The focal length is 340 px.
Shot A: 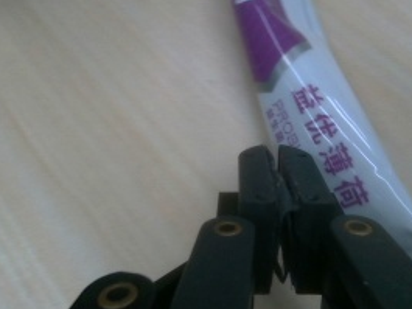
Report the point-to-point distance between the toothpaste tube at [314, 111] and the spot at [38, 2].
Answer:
0.146 metres
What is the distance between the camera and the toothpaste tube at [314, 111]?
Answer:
0.101 metres
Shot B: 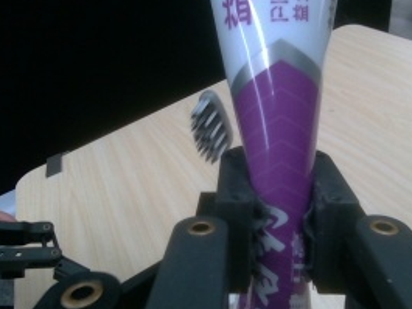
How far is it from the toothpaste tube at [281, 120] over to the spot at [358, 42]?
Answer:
0.535 metres
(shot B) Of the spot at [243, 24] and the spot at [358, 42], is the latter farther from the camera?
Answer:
Yes
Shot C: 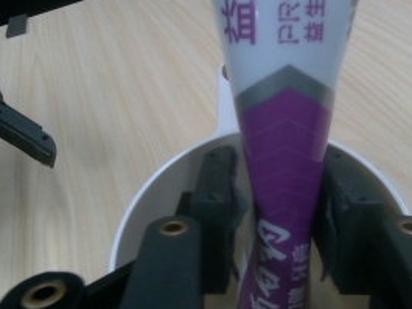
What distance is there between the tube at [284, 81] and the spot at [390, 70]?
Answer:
0.244 metres
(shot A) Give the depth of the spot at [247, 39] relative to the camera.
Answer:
0.124 metres
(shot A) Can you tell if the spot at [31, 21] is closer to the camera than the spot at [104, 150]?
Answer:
No
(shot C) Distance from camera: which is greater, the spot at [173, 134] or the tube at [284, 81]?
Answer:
The spot at [173, 134]
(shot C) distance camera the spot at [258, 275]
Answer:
0.077 metres
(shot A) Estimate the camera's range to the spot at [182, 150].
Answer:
0.135 metres
